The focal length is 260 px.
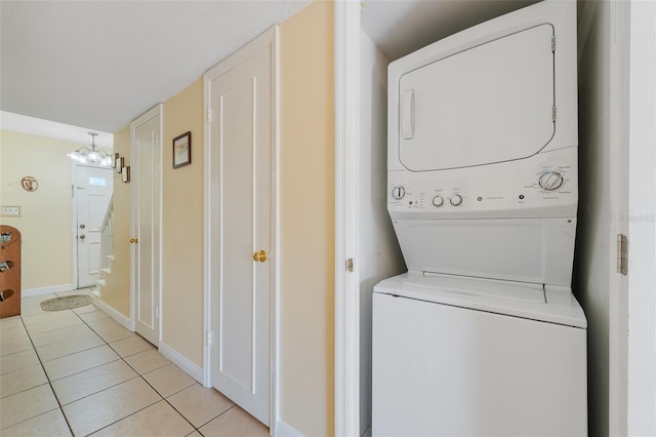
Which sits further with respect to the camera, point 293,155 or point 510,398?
point 293,155

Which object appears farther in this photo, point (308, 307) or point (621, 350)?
point (308, 307)

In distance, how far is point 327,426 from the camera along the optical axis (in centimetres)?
118

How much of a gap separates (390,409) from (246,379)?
37.0 inches

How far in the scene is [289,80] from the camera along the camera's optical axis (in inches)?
52.7

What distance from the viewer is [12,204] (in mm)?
3688

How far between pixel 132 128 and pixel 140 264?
4.76 feet

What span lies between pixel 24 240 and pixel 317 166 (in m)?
5.16

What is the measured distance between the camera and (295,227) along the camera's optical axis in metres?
1.31

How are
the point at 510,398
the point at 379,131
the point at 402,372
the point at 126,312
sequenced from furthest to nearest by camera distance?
the point at 126,312, the point at 379,131, the point at 402,372, the point at 510,398

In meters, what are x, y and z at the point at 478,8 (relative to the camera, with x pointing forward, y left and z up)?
(1.16, -0.68, 0.94)

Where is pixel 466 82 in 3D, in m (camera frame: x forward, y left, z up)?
(1.02, -0.55, 0.54)

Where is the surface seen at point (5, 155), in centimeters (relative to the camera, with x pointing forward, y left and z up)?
(363, 456, 89)

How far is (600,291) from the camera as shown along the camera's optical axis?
83cm

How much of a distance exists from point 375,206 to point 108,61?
6.59ft

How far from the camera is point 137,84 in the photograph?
202cm

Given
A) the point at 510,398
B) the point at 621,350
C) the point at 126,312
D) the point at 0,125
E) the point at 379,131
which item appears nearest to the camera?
the point at 621,350

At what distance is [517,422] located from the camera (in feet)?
2.53

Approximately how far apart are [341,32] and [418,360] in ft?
4.50

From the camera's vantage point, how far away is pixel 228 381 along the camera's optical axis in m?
1.66

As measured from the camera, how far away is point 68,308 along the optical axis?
3.41 m

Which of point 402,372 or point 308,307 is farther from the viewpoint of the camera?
point 308,307

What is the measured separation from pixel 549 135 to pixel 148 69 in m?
2.36
